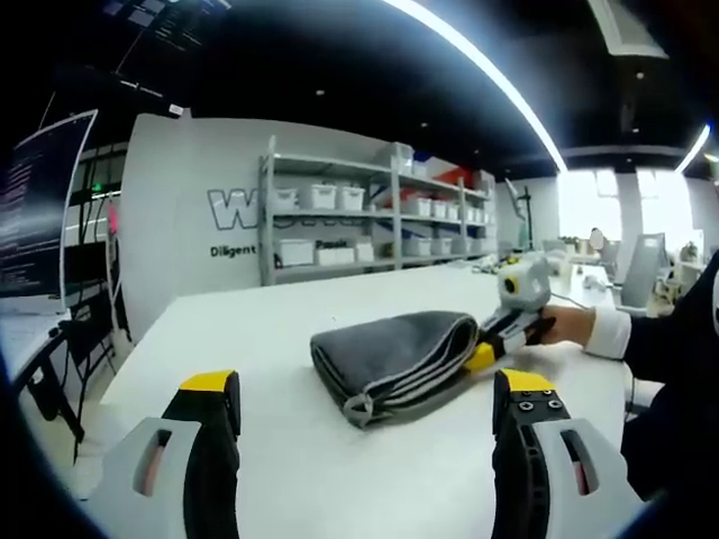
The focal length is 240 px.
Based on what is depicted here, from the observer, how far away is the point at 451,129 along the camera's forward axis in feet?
10.339

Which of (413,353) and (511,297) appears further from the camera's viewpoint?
(511,297)

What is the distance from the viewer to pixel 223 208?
7.383 ft

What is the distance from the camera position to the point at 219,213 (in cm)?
223.4

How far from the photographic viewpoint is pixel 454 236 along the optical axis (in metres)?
4.416

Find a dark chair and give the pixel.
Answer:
[84, 343]

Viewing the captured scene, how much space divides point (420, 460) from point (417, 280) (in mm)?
950

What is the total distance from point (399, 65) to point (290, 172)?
1741 mm

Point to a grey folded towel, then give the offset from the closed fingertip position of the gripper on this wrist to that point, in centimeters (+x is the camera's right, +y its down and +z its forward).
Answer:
[393,348], offset (3.5, 3.8, 12.7)

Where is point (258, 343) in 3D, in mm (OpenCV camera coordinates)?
(-200, 142, 409)

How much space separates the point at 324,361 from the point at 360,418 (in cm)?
8.6

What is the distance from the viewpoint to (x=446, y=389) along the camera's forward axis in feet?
0.819

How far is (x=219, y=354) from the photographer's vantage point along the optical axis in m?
0.346

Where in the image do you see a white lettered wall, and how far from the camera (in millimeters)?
(202, 213), 2109 millimeters

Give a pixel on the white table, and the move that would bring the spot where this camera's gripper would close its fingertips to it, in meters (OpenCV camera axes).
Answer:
[258,337], offset (-0.210, 0.089, 0.314)

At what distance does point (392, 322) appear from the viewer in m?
0.309

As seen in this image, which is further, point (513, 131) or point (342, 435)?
point (513, 131)

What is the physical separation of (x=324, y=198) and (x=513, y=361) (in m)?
2.226

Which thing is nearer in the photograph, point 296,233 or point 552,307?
point 552,307

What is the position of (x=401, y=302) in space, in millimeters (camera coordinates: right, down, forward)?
(111, 100, 693)

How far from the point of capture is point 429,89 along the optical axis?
217.7 cm

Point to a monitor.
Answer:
(38, 208)
